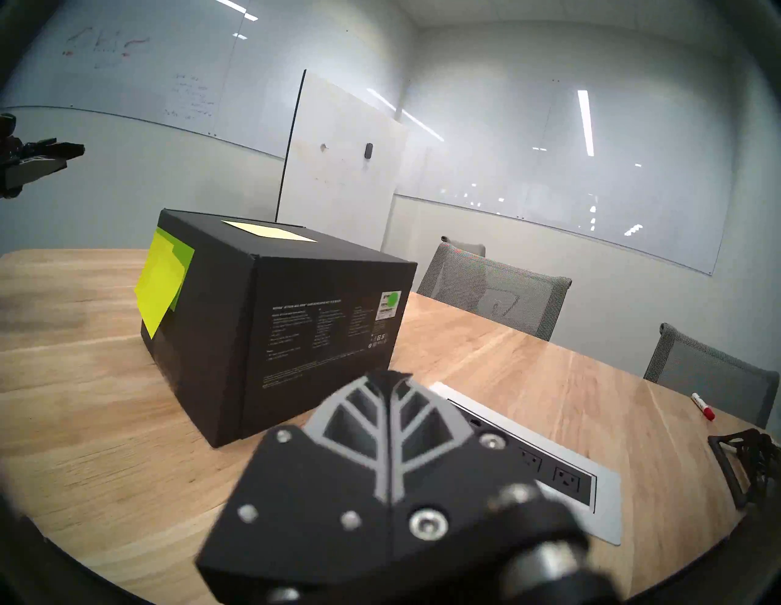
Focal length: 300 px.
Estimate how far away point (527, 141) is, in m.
2.29
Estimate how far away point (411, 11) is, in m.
2.48
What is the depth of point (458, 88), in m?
2.61
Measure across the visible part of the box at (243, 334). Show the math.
Actual size ~ 25.6 cm
Edges: (161, 321), (390, 358)
Size in pixels = sqrt((390 - 161)**2 + (358 - 321)**2) = 232 px
